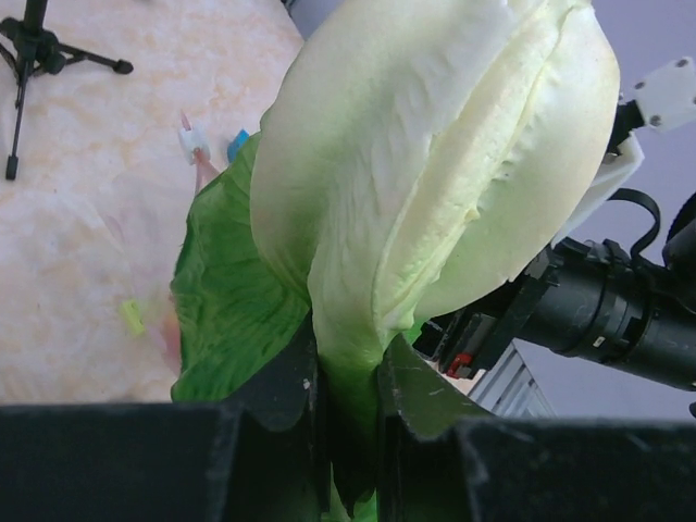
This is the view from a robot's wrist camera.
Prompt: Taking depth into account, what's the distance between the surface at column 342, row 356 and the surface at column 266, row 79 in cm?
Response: about 66.5 cm

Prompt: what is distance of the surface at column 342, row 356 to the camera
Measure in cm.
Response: about 10.0 cm

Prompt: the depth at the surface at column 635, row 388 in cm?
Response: about 70.2 cm

